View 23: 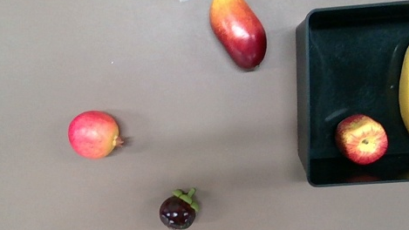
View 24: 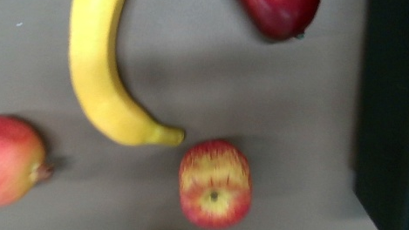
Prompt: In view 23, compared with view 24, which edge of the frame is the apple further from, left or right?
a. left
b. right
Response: a

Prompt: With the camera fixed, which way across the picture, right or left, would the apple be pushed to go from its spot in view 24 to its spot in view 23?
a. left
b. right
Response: b

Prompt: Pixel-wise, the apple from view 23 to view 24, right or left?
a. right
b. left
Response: b

